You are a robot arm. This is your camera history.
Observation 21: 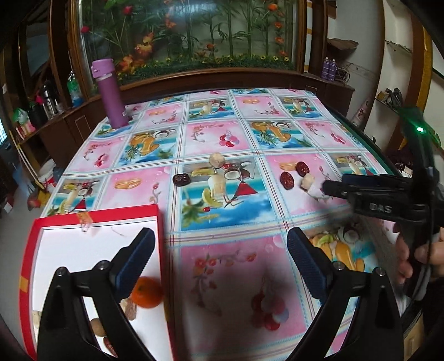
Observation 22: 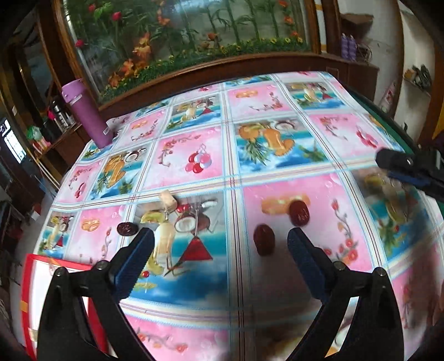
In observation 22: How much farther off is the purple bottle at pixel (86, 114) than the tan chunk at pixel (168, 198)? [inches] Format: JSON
{"answer_in": 5.1}
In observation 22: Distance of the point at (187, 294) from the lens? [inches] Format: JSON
{"answer_in": 5.2}
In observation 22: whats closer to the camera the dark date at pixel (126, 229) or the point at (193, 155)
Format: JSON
{"answer": "dark date at pixel (126, 229)"}
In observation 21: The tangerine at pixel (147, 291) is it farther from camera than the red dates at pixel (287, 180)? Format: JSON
{"answer": false}
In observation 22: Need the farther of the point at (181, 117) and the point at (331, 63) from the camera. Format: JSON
{"answer": "point at (331, 63)"}
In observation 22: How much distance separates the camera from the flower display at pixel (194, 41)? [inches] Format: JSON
{"answer_in": 33.7}
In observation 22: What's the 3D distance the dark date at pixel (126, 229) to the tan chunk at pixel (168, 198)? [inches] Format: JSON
{"answer_in": 2.6}
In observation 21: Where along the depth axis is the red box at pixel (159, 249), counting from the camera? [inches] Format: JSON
{"answer_in": 6.5}
